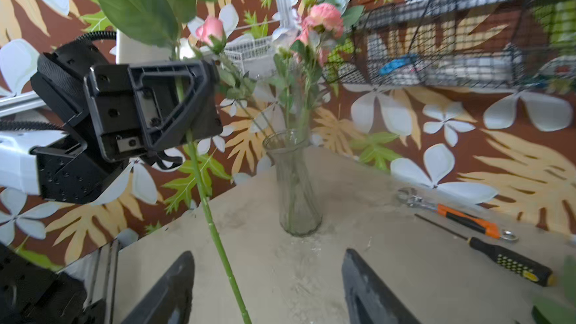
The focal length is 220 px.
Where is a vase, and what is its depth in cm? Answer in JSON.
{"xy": [284, 145], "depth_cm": 47.4}
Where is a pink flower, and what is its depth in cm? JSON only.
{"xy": [212, 29], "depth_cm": 41.9}
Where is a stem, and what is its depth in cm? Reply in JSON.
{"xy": [189, 142], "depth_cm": 18.0}
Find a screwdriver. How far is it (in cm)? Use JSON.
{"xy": [511, 260], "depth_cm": 34.3}
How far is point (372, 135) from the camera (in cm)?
67.3
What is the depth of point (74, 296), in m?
0.361
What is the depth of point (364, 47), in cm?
58.1
